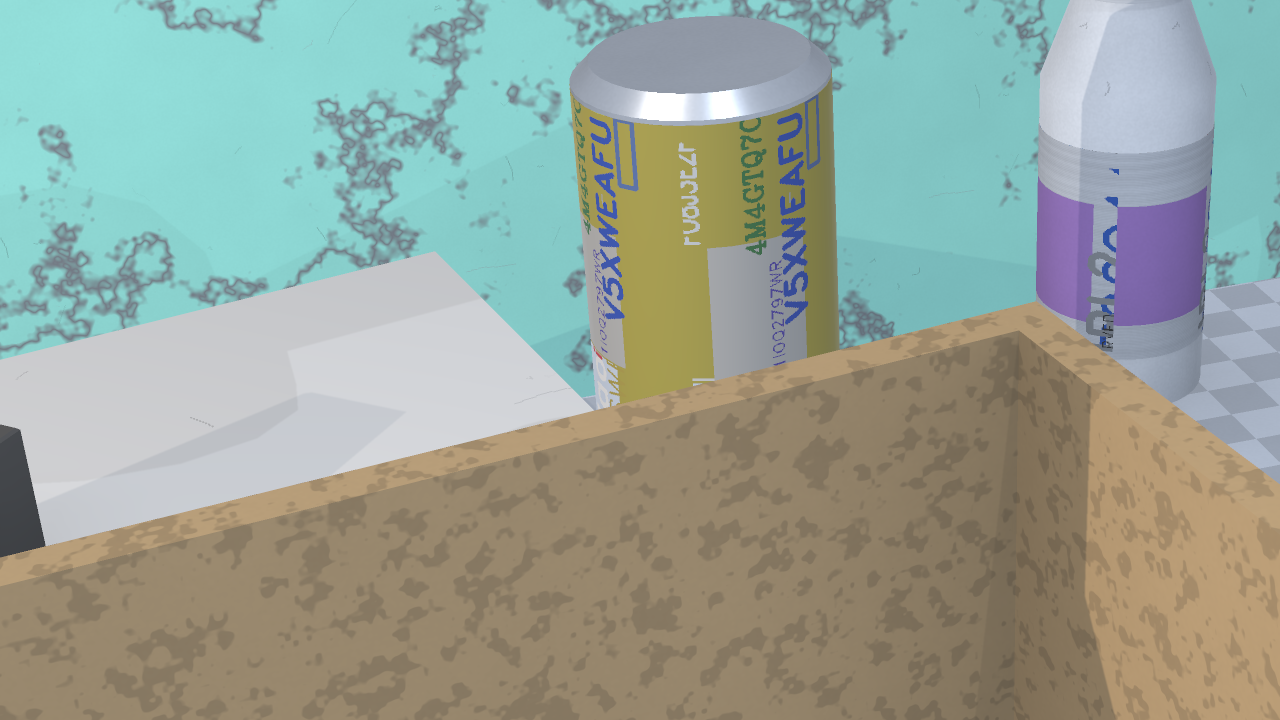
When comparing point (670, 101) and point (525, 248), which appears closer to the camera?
point (670, 101)

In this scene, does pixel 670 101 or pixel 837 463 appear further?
pixel 670 101

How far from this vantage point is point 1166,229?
0.567 m

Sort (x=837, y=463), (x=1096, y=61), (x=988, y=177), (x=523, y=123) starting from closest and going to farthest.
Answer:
(x=837, y=463) → (x=1096, y=61) → (x=523, y=123) → (x=988, y=177)

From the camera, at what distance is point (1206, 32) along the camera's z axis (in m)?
0.836

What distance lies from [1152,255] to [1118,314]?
1.8 cm

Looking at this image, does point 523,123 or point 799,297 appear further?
point 523,123

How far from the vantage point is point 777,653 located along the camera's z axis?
0.270m

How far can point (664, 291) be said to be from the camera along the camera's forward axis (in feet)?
1.492

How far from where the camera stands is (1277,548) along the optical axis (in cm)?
22.3

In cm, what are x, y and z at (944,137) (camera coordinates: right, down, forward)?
(11.1, -8.1, 83.0)

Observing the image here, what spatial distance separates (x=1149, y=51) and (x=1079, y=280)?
0.205 feet

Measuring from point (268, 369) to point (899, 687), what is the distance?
38.8 centimetres

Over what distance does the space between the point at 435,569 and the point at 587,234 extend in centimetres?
22.5

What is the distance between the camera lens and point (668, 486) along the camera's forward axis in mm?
254

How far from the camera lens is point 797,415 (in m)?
0.257

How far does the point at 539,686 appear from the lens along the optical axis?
0.849 feet

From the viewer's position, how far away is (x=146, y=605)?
0.236 meters

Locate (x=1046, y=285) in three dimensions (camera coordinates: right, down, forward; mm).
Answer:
(105, -19, 589)

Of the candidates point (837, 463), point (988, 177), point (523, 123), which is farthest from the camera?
point (988, 177)

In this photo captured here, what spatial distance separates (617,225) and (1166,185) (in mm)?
172

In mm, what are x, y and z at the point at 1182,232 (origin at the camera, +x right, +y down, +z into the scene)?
(136, -32, 569)

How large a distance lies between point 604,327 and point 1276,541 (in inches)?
10.20
